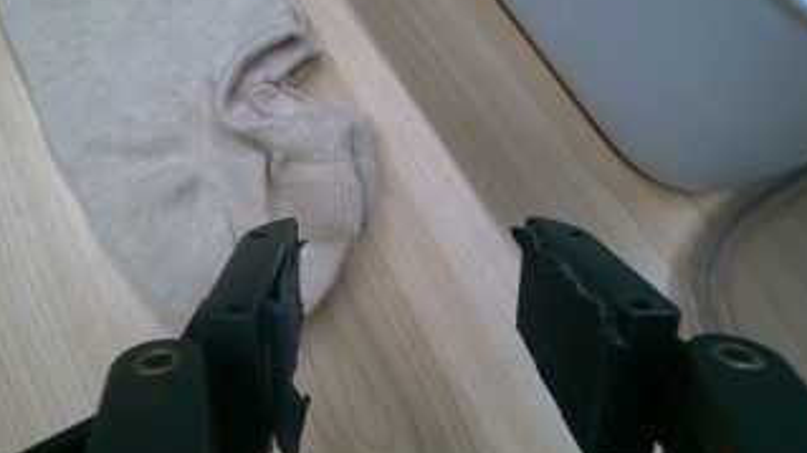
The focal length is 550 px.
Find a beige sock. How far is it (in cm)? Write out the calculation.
Pixel: (165, 46)
Opposite edges: (60, 165), (304, 26)
Size in the image = sqrt((304 - 60)^2 + (165 - 26)^2) = 281 px
Actual size: about 8.9 cm
Distance = focal length * actual size / size in the image = 550 * 8.9 / 281 = 17.4 cm
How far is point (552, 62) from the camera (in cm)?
17.4
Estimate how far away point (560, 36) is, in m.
0.163
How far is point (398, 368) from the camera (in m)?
0.154
